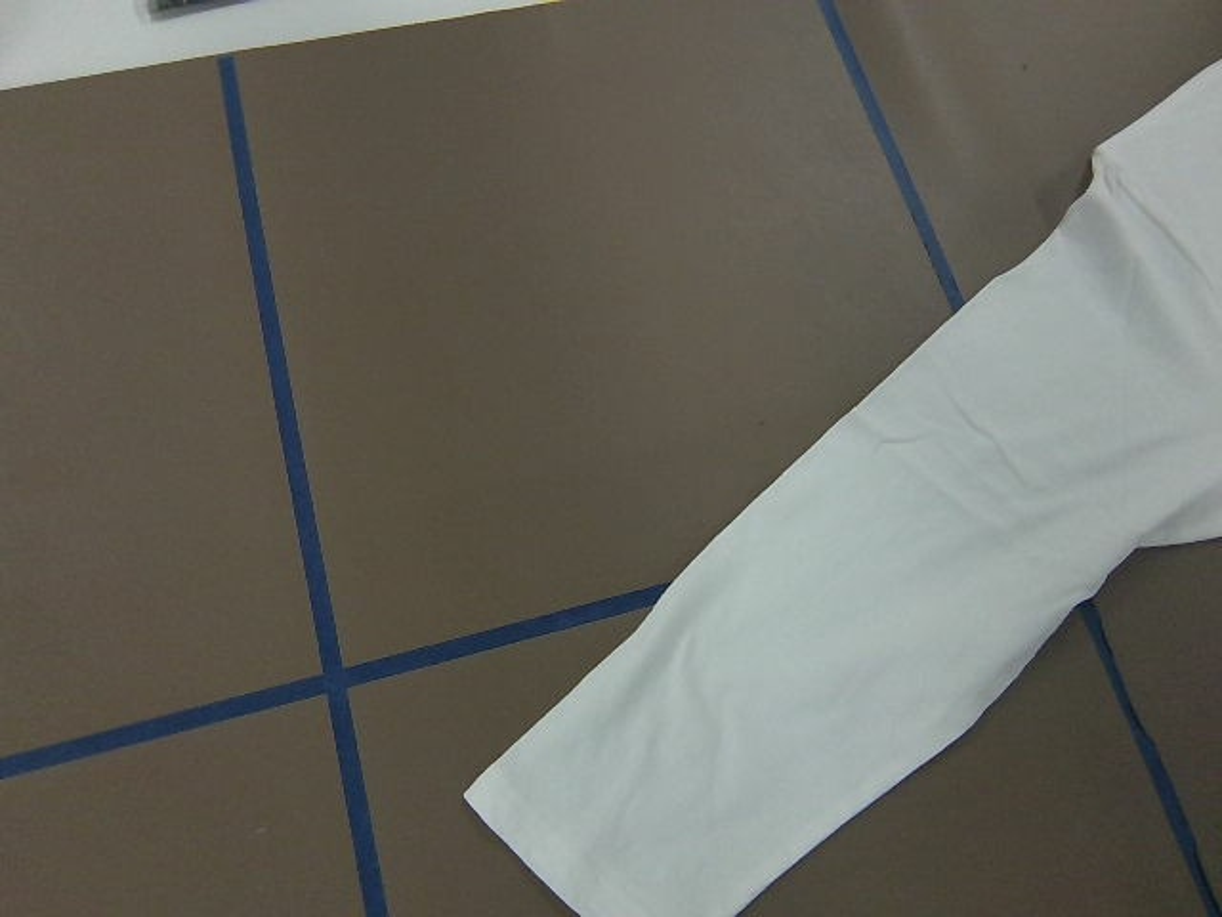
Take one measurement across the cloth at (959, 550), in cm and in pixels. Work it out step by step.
Real size ≈ 15.8 cm
Endpoints: (834, 426), (1046, 635)
Apparent size = √((1046 - 834)² + (635 - 426)²) = 298 px
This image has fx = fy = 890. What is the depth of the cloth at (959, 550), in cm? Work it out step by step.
Distance = focal length × real size / apparent size = 890 × 15.8 / 298 = 47.2 cm
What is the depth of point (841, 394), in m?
0.520
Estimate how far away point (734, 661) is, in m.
0.464
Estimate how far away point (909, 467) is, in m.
0.507
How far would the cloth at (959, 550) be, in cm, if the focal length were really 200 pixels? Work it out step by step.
Distance = focal length × real size / apparent size = 200 × 15.8 / 298 = 10.6 cm
